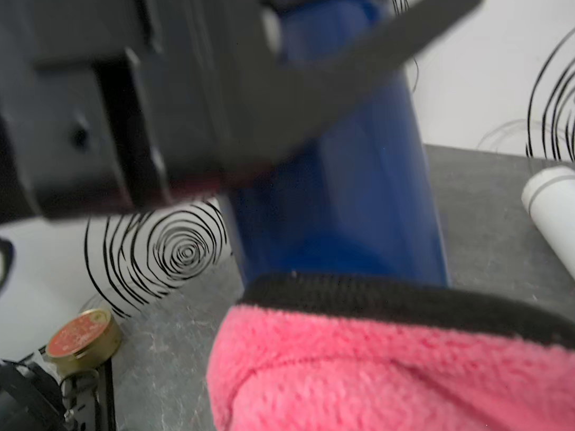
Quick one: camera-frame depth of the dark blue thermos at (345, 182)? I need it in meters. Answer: 0.082
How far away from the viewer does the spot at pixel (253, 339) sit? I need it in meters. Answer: 0.065
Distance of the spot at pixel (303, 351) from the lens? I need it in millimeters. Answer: 61
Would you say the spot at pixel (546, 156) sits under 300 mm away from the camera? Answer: no
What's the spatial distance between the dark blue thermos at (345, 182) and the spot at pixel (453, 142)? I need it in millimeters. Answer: 763
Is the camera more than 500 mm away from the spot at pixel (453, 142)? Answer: yes
